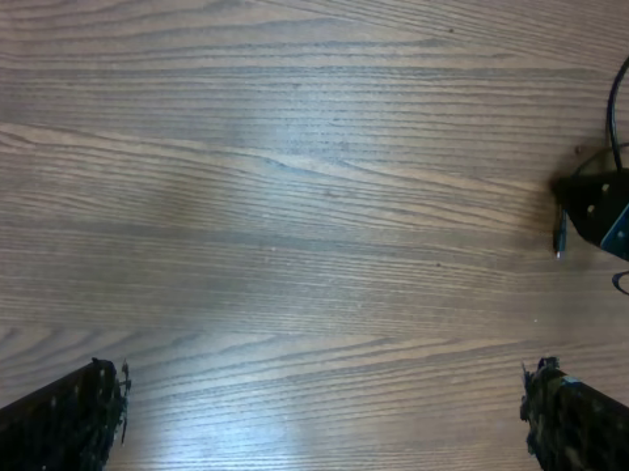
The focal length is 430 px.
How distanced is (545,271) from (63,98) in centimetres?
46.9

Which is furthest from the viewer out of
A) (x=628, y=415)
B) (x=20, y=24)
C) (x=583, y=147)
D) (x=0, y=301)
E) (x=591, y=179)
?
(x=583, y=147)

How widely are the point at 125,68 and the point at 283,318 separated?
0.246 meters

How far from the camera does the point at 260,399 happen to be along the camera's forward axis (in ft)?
1.300

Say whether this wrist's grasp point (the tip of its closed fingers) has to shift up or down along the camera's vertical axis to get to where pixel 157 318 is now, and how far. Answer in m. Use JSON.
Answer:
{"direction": "down", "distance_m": 0.038}

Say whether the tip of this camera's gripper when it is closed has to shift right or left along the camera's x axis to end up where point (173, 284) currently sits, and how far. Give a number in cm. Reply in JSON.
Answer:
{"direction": "left", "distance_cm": 12.3}

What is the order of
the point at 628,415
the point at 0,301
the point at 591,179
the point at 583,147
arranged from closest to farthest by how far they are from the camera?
the point at 628,415 < the point at 0,301 < the point at 591,179 < the point at 583,147

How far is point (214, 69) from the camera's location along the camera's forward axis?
1.160 feet

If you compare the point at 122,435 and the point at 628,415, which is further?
the point at 122,435

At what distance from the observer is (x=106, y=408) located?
0.092 meters

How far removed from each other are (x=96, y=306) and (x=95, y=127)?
14.7 cm

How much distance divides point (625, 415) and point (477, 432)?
1.420 ft

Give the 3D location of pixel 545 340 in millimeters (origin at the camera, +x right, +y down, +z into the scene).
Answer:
(248, 113, 443)

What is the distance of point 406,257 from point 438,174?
3.29 inches

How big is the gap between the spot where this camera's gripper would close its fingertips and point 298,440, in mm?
353

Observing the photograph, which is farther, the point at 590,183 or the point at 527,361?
the point at 527,361

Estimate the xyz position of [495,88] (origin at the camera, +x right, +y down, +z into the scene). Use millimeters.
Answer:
(173, -141, 398)

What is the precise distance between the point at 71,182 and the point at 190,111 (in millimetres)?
110

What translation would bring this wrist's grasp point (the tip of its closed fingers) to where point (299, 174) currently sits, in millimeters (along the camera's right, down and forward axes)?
(-15, -87, 281)

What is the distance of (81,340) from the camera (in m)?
0.362

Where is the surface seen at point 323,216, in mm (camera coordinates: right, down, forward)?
(8, -17, 385)

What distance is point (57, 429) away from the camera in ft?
0.252

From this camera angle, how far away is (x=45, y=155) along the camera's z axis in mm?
339

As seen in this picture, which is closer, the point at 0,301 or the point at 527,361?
the point at 0,301

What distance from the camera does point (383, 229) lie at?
1.299ft

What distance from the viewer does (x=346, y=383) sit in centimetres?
40.9

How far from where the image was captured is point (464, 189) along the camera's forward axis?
0.405m
